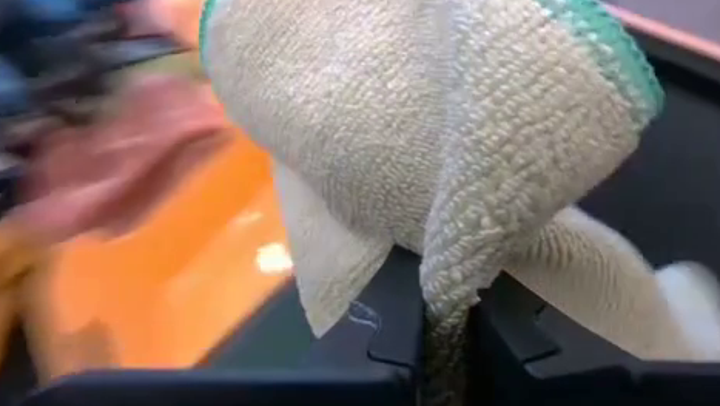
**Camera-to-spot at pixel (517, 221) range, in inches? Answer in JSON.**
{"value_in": 3.3}

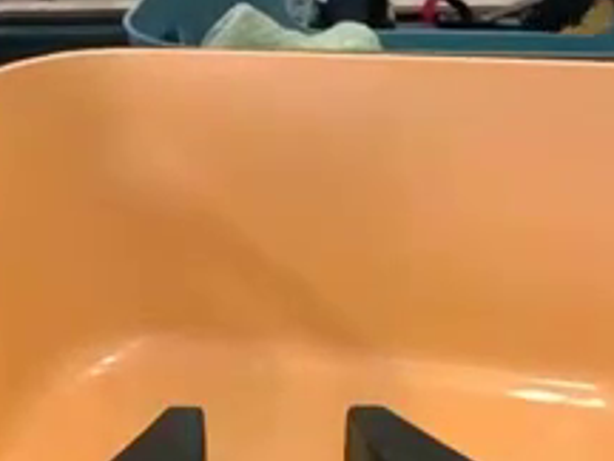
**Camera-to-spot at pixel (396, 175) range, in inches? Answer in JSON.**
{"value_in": 12.8}

